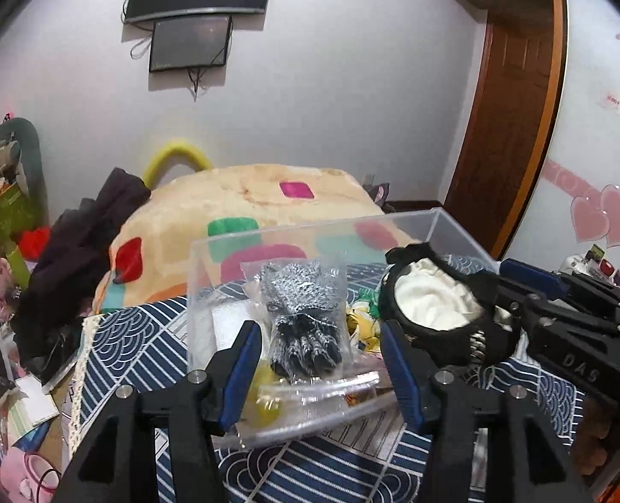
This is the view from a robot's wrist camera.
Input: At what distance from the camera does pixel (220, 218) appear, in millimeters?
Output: 510
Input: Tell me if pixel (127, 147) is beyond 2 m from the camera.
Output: no
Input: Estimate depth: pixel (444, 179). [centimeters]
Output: 211.6
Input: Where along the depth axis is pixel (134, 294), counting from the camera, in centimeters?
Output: 40.7
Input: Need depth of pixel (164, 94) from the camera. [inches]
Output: 40.4
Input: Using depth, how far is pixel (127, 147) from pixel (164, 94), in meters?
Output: 0.350
